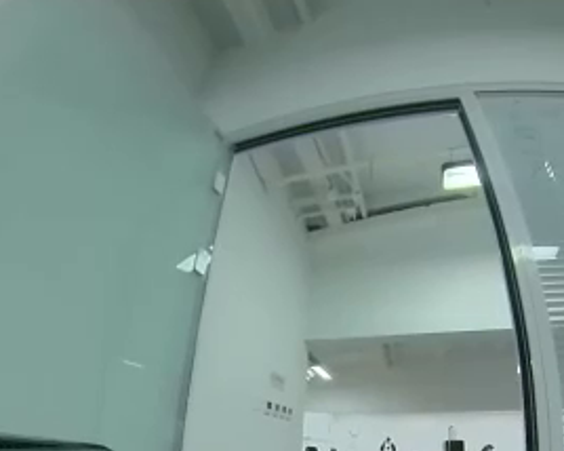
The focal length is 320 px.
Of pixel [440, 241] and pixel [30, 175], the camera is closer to pixel [30, 175].
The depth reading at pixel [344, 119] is 1.26 metres.
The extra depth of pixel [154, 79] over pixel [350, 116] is 0.22 metres.
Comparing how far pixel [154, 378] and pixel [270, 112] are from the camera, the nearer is pixel [154, 378].
